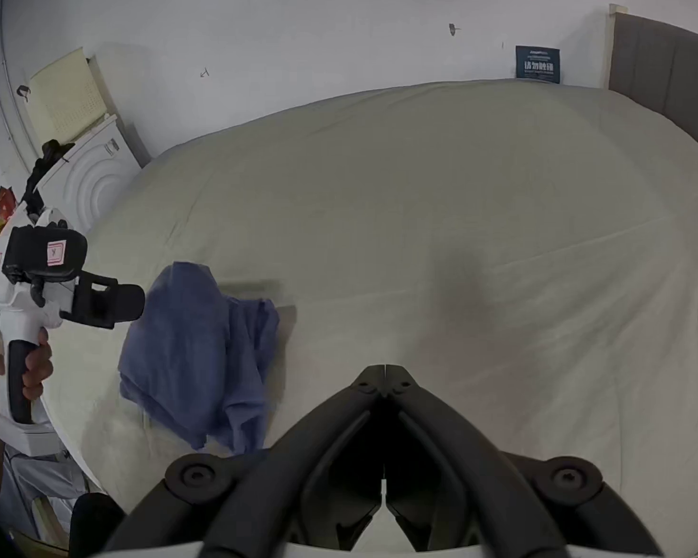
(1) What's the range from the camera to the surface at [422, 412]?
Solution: 7.1 cm
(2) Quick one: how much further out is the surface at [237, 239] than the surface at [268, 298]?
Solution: 8.7 cm
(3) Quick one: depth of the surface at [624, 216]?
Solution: 20.6 cm
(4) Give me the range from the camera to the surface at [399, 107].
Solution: 57.3 cm
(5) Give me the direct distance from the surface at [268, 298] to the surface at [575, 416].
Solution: 31.5 cm
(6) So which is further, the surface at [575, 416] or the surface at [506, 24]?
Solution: the surface at [506, 24]
